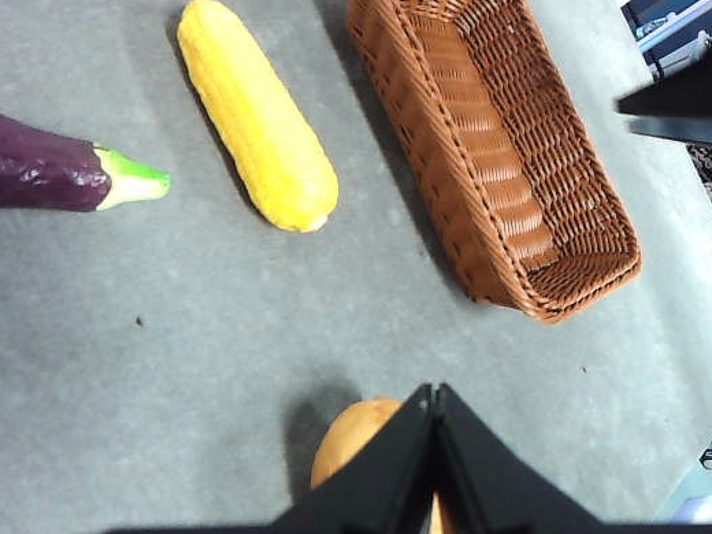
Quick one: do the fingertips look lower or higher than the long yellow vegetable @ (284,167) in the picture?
Lower.
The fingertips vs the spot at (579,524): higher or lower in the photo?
Higher.
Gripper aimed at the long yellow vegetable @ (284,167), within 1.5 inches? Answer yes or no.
No.
